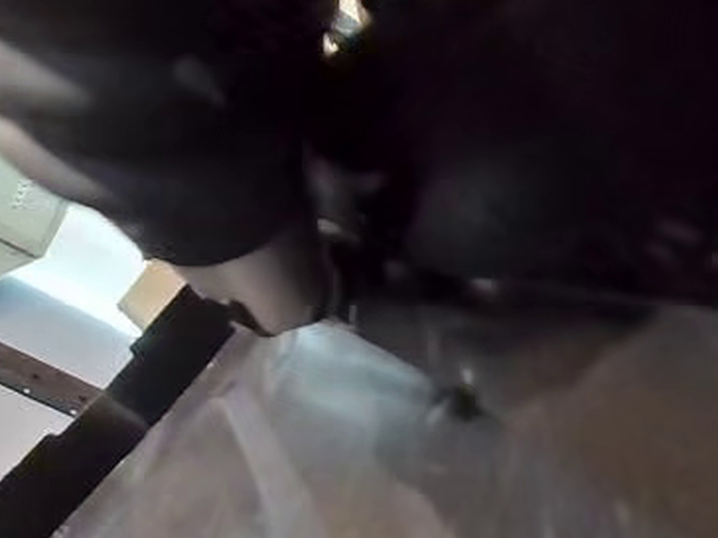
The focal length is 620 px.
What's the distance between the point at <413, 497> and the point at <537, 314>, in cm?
That's roughly 3.5 cm.
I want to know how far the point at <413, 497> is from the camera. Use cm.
Roughly 9.2 cm.
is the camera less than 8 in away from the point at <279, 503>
Yes.
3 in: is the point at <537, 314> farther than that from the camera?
Yes.
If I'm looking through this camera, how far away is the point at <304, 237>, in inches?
It's 3.6 in away.
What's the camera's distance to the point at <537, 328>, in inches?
It's about 3.8 in away.
